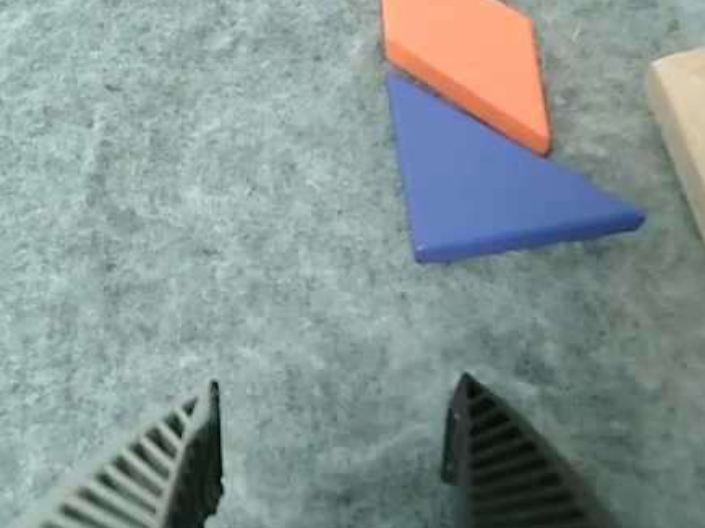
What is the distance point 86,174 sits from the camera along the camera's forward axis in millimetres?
187

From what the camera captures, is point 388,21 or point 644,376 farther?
point 388,21

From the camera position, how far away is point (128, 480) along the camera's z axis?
0.097 metres

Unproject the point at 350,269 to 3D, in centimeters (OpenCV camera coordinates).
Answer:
(0.0, 0.1, 17.2)

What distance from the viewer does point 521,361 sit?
0.528 ft

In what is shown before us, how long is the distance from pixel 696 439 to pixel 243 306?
0.099 metres

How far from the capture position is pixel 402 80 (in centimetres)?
17.7

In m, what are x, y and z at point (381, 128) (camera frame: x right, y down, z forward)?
(0.007, -0.034, 0.184)

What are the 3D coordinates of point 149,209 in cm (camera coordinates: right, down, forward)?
(-5.1, -1.4, 18.2)

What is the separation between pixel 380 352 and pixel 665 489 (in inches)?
2.47

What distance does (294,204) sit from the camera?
7.05 inches

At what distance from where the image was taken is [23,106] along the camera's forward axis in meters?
0.196

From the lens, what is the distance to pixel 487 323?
0.540 ft

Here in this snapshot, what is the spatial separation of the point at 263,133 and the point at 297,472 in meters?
0.085

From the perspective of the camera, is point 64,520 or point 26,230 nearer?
point 64,520

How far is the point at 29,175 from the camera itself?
0.188m

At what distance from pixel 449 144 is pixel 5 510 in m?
0.131

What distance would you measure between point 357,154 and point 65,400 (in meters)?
0.092

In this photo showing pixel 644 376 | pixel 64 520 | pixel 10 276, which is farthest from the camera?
pixel 10 276

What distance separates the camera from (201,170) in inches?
7.26

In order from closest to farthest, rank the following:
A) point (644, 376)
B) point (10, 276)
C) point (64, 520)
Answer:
1. point (64, 520)
2. point (644, 376)
3. point (10, 276)

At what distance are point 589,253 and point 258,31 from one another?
103mm

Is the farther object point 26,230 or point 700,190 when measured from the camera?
point 26,230
